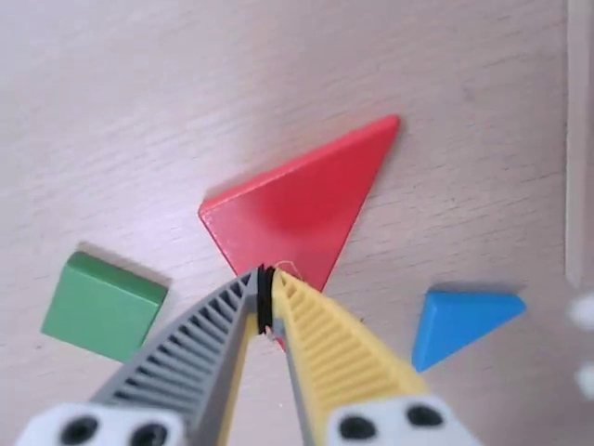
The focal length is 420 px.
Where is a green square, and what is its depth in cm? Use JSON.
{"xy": [101, 302], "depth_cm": 15.0}
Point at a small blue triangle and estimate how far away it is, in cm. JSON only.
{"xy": [459, 315], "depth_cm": 15.2}
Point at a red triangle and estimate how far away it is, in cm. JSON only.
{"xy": [298, 201], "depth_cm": 13.4}
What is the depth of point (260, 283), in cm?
12.2
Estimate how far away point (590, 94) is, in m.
0.121
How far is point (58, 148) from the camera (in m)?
0.133
